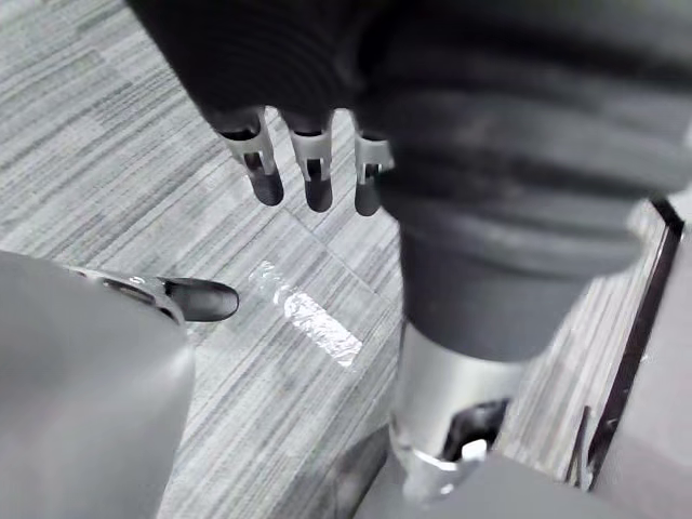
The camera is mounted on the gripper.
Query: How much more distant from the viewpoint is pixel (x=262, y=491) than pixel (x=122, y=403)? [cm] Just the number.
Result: 36.1
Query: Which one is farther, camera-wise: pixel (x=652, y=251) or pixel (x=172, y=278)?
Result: pixel (x=652, y=251)
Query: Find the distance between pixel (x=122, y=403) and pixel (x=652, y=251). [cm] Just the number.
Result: 137.2
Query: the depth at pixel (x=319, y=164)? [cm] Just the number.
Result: 16.0
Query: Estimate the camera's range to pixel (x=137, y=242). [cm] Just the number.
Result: 50.5
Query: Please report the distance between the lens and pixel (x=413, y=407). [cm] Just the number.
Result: 8.1
